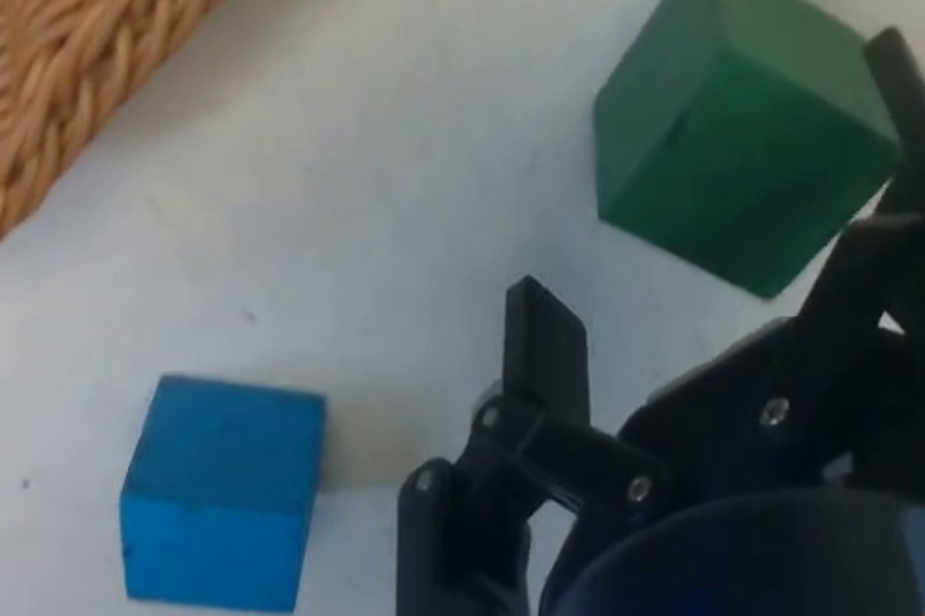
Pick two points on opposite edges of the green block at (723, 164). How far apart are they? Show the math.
Real size ≈ 6.6 cm
Edges: (667, 249), (825, 13)
Size in pixels = √((825 - 667)² + (249 - 13)²) = 284 px
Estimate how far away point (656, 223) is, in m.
0.253
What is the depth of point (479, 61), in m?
0.280
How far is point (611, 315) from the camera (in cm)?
33.5
